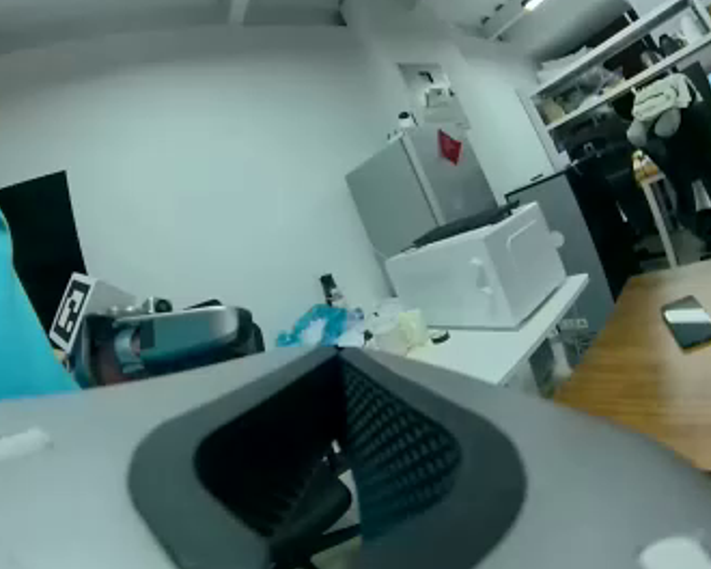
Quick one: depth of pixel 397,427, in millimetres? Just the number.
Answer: 89
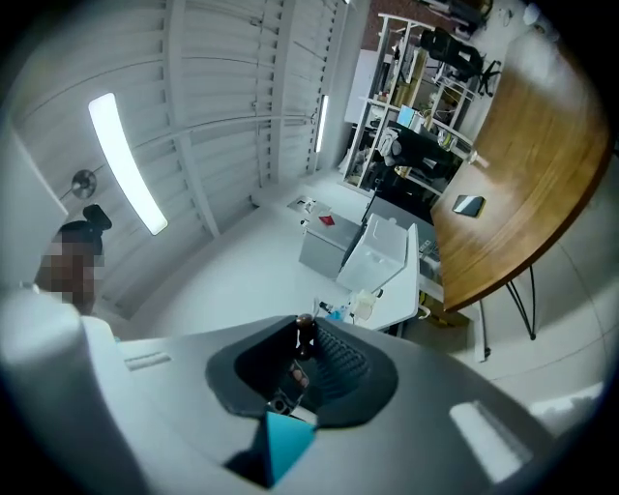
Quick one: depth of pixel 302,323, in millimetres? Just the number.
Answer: 96
